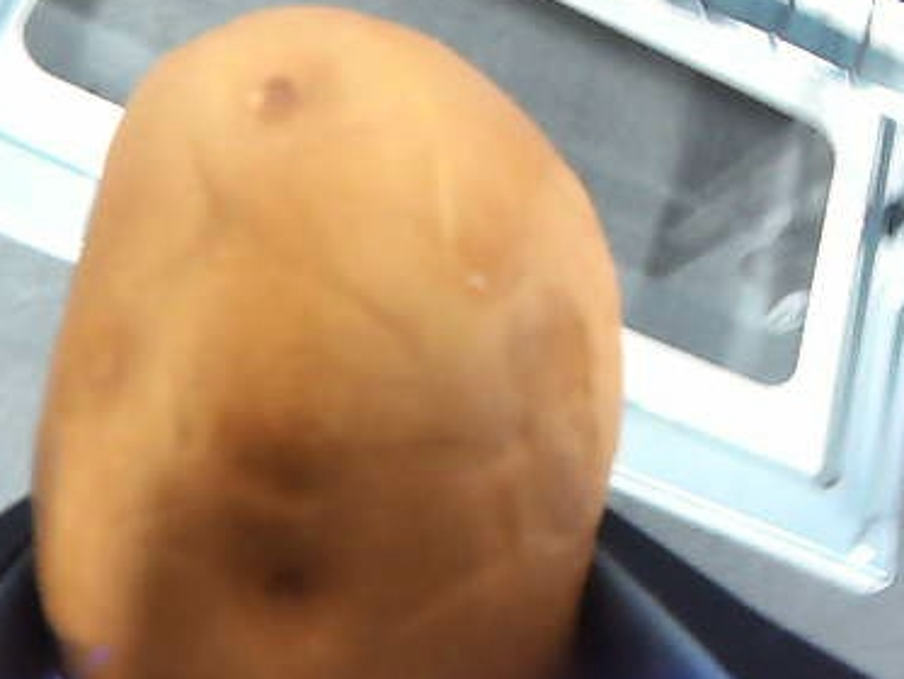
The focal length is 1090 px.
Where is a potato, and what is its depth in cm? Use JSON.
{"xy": [333, 403], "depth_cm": 8.3}
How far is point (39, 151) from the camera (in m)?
0.26
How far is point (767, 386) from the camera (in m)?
0.30
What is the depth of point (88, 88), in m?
0.31
